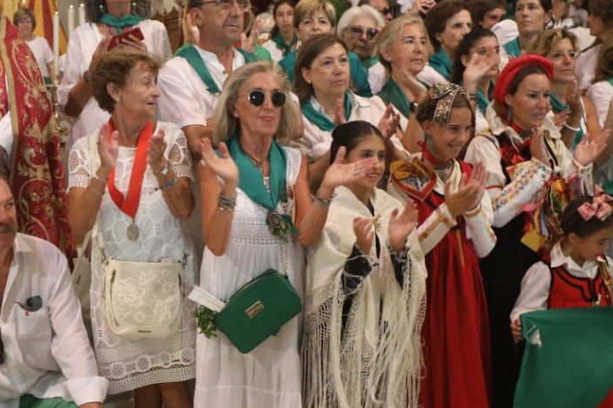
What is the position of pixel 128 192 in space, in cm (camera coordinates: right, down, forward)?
(-61, -4, 316)

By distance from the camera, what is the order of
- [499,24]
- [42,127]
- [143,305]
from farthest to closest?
[499,24]
[42,127]
[143,305]

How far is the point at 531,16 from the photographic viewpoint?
202 inches

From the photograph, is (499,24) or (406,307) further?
(499,24)

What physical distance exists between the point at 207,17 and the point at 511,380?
1887 millimetres

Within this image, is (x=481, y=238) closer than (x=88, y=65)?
Yes

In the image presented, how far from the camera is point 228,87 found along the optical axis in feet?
10.2

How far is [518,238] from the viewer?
3.60 meters

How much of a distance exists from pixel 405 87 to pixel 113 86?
141 cm

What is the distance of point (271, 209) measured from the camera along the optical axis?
3.11 meters

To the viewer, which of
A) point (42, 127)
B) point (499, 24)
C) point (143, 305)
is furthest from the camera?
point (499, 24)

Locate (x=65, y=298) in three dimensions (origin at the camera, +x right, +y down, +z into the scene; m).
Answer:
(-0.82, 0.32, 3.11)

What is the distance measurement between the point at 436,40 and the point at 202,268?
7.17ft

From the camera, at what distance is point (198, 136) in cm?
317

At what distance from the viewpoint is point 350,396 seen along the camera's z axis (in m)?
3.18

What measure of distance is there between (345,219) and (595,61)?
227cm

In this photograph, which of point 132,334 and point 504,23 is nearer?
point 132,334

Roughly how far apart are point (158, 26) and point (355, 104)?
114 centimetres

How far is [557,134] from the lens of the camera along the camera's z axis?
12.4 ft

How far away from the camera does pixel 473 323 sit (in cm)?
338

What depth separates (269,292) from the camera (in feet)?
9.80

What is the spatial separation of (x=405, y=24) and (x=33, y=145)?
65.6 inches

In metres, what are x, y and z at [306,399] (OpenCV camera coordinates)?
(0.00, 0.68, 3.23)
